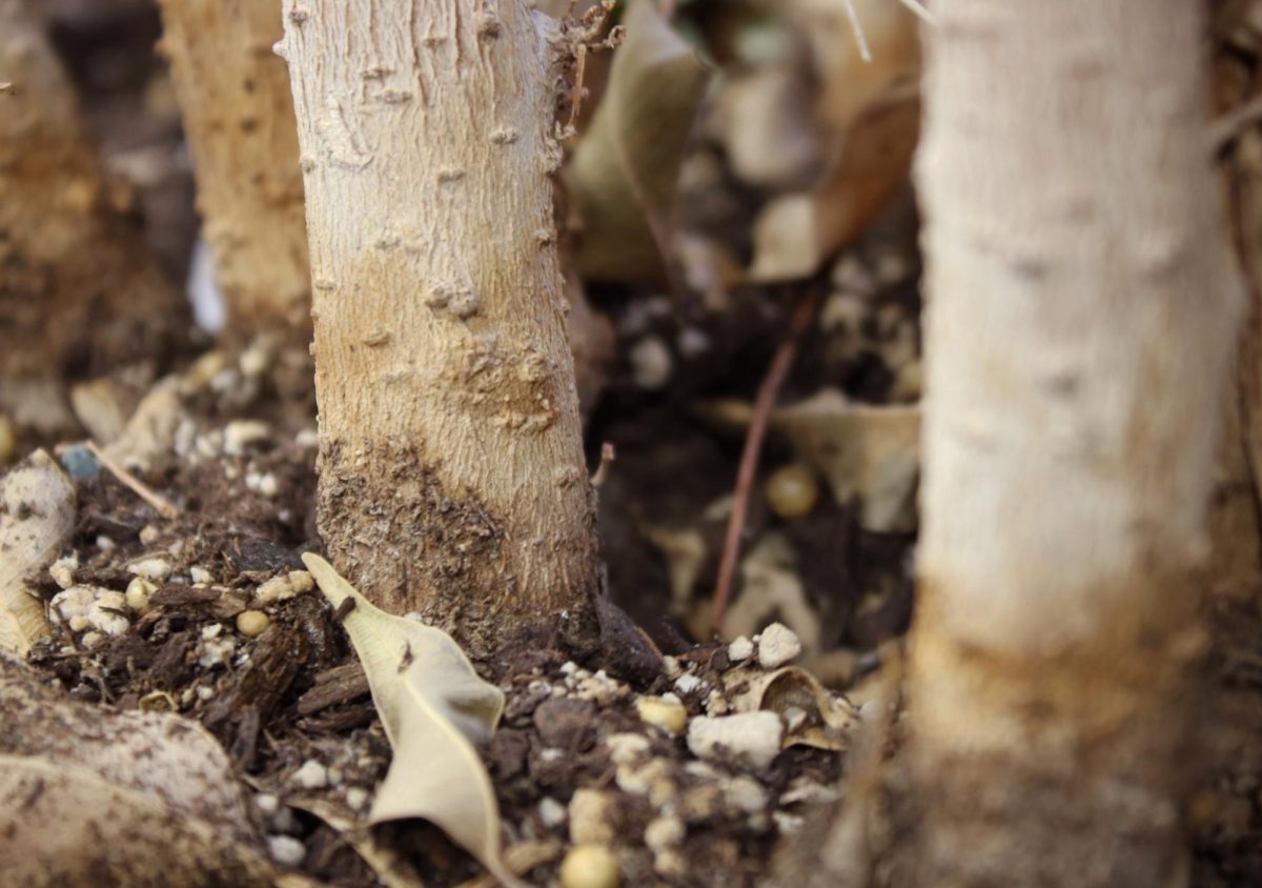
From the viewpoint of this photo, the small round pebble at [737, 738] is 7.0in away.
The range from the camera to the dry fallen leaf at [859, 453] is 9.5in.
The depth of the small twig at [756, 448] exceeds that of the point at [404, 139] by 2.6in.
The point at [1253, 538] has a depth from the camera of 7.4in.
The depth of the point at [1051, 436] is 6.0in.
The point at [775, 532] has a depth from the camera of 9.7in.
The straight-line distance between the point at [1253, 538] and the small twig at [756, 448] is 2.9in.
